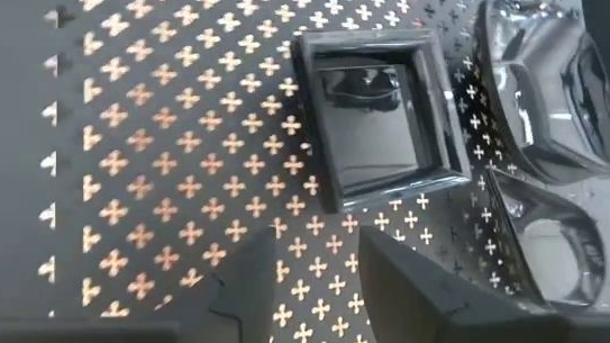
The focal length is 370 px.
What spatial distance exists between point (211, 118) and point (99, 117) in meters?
0.036

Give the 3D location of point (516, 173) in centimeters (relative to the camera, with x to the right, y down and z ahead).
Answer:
(10.5, 0.1, 18.6)

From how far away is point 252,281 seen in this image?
0.226ft

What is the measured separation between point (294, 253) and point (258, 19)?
0.301 feet

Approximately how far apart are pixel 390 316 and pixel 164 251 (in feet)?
0.241

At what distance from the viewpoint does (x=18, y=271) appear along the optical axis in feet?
0.323

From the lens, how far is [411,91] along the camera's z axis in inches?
6.29

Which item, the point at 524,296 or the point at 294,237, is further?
the point at 524,296

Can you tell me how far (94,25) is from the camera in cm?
11.7

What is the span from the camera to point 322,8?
158mm

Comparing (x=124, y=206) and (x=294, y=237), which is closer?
(x=124, y=206)

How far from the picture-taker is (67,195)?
0.350ft

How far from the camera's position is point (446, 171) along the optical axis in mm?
152

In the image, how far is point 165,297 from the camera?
114mm

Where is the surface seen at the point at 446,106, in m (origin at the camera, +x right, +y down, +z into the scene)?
(0.058, -0.027, 0.155)

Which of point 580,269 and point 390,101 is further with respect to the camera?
point 580,269

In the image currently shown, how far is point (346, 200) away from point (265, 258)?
0.053 metres

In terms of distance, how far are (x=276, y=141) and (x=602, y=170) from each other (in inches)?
6.54

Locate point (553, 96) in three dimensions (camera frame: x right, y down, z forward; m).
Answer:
(0.118, -0.036, 0.179)

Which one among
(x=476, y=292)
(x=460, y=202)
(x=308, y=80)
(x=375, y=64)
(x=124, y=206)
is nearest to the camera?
(x=476, y=292)

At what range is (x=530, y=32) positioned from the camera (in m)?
0.180

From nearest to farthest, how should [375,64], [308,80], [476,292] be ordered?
1. [476,292]
2. [308,80]
3. [375,64]

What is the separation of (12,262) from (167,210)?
0.146 ft
